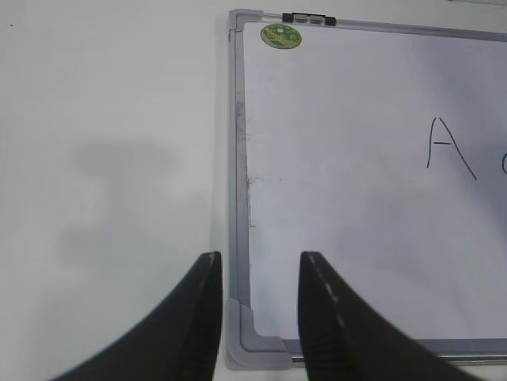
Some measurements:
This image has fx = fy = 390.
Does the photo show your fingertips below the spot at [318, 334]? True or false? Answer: False.
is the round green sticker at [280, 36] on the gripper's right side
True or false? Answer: True.
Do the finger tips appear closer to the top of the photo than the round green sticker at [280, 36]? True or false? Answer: False.
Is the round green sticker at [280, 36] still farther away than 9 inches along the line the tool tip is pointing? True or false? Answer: True.
